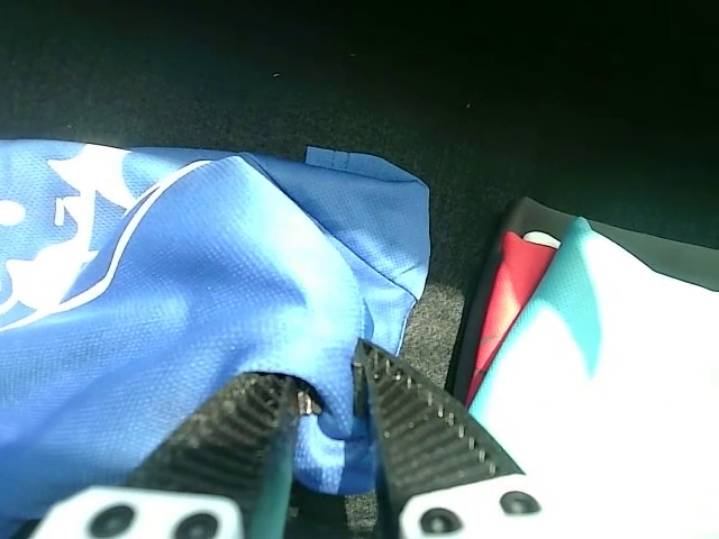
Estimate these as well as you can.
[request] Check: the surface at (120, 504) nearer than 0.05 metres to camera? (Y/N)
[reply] N.
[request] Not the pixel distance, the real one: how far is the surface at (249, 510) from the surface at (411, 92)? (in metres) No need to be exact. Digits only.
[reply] 0.20
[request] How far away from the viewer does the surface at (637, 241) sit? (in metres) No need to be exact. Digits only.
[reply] 0.23
